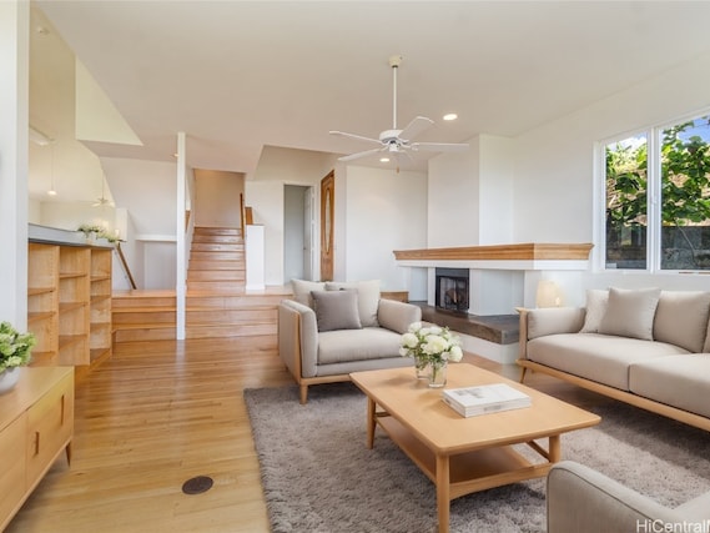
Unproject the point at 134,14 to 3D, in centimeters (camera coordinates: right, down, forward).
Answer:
(-150, -171, 244)

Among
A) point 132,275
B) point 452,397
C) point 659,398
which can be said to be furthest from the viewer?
point 132,275

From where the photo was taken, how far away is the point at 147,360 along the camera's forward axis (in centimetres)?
378

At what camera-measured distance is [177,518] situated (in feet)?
4.98

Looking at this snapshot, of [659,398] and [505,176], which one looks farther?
[505,176]

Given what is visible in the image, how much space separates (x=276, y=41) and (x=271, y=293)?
3.58 metres

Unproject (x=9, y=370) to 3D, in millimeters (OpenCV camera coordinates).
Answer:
(-1486, 445, 1523)

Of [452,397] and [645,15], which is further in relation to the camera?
[645,15]

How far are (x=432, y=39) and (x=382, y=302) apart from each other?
86.8 inches

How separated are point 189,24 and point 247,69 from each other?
2.15 feet

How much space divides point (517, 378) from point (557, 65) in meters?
2.74

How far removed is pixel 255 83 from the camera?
11.2ft

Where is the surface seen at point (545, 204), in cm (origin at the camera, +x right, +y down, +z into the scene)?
(231, -76, 461)

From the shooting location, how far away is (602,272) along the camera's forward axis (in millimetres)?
4011

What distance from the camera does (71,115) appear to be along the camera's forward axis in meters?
5.59

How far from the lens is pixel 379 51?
292cm

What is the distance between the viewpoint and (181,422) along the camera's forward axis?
2.39 m

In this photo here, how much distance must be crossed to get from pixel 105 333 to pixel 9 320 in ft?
7.39

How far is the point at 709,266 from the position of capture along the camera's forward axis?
320 cm

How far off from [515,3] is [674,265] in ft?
8.80

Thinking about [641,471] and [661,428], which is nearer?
[641,471]

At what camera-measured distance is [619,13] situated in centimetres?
256

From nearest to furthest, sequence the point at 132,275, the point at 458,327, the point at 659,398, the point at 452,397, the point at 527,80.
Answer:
the point at 452,397, the point at 659,398, the point at 527,80, the point at 458,327, the point at 132,275
